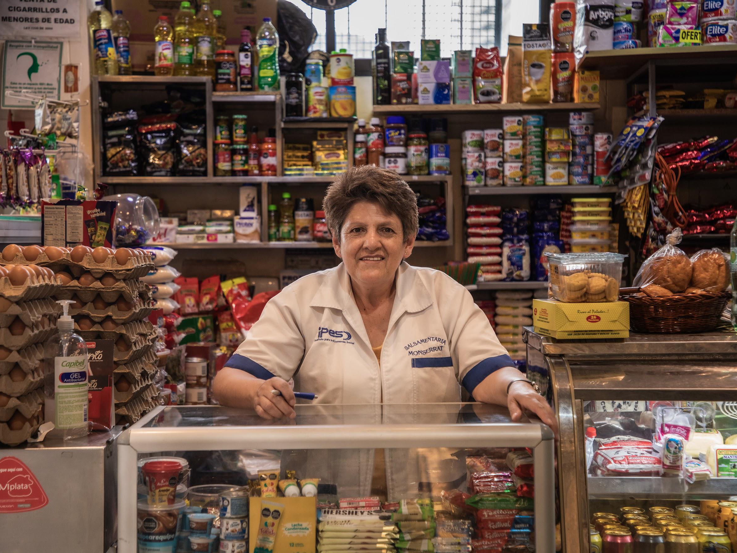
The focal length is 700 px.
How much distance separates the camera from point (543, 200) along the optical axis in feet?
15.2

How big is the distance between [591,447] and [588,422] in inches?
3.7

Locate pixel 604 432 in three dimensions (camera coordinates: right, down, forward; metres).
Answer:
(0.73, 0.48, 2.15)

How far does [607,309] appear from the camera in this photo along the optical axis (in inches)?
76.5

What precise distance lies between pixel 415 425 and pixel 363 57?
4.21 metres

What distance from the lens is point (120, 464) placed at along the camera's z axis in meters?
1.34

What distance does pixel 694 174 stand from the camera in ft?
14.1

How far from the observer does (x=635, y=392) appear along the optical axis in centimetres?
179

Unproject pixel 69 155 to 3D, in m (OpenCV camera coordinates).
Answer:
(-1.64, -0.66, 3.84)

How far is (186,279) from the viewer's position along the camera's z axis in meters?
4.59

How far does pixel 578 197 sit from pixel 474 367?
2.91 metres

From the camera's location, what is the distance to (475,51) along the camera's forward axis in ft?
15.0

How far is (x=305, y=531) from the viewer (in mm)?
1371

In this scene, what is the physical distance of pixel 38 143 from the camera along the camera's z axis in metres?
3.34

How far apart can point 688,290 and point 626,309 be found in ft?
0.89

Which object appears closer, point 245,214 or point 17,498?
point 17,498

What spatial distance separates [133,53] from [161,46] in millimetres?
436

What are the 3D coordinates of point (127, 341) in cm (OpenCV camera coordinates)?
(-63, 17, 182)

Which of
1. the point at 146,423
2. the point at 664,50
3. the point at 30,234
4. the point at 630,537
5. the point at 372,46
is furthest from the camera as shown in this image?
the point at 372,46

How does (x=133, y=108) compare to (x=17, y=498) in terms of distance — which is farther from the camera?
(x=133, y=108)

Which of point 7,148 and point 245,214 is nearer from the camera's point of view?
point 7,148

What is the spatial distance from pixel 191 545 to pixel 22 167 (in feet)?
7.59

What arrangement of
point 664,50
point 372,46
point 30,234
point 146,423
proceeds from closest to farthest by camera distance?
point 146,423 < point 30,234 < point 664,50 < point 372,46
